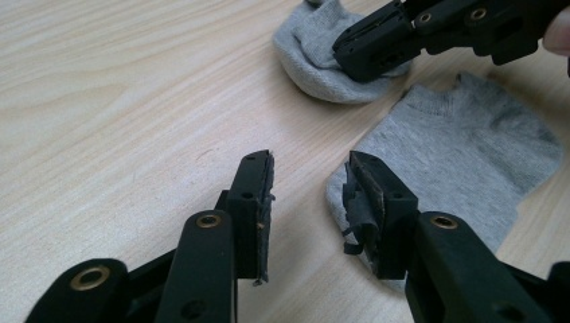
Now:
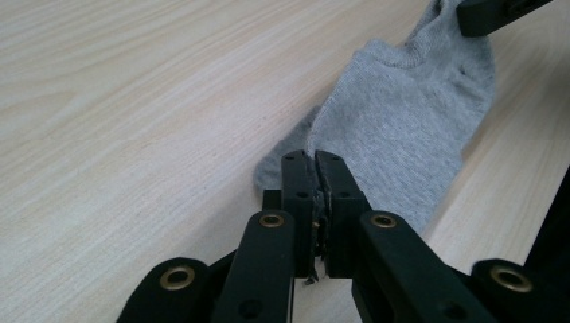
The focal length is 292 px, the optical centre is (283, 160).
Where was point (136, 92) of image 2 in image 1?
[191, 89]
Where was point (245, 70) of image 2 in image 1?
hidden
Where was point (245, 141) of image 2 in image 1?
[311, 149]
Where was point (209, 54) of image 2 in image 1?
[266, 53]
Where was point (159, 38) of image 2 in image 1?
[213, 33]
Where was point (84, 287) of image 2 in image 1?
hidden
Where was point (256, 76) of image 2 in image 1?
hidden
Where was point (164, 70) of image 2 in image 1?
[220, 67]
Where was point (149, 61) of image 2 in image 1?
[204, 56]
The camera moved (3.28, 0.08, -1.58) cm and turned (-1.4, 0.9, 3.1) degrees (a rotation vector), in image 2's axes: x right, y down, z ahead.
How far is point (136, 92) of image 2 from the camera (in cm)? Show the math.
Match in image 1: (191, 89)
Lens distortion: small
With the camera's turn undone = (191, 89) rotated by (1.4, -0.9, -3.1) degrees = (181, 86)
Disparity in x = 181 − 136 = 45 px
Pixels from centre = 181 − 283 = -102 px
Depth = (focal length × move right − pixels from centre × move ahead) ÷ disparity = (292 × 3.28 − (-102) × (-1.58)) ÷ 45 = (957.76 − 161.16) ÷ 45 = 796.6 ÷ 45 = 17.7 cm
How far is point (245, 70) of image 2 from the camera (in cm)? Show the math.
Match in image 1: hidden, so can't triangulate
Depth by eye ≈ 19.0 cm
